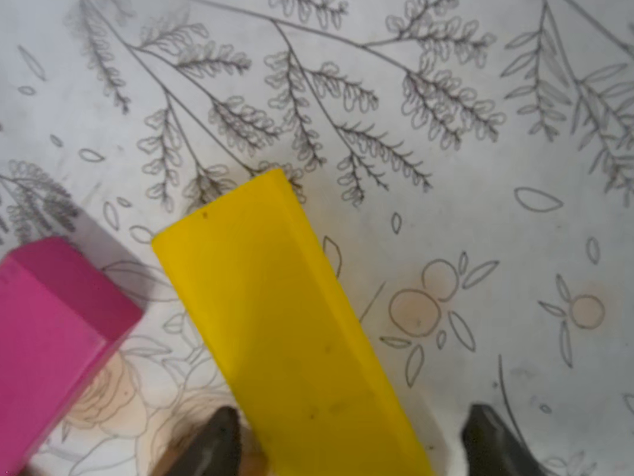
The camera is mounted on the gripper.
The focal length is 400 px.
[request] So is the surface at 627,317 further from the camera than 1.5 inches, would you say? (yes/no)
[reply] yes
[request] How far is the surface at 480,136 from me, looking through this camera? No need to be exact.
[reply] around 3 inches
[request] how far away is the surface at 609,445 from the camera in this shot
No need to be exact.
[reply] around 4 inches
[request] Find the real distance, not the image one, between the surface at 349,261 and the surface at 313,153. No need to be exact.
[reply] around 1 inch
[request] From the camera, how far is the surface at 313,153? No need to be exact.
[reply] around 4 inches
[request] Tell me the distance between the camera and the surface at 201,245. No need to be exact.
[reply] around 3 inches
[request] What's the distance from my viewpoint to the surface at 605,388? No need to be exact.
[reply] around 4 inches
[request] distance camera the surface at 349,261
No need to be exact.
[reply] around 4 inches
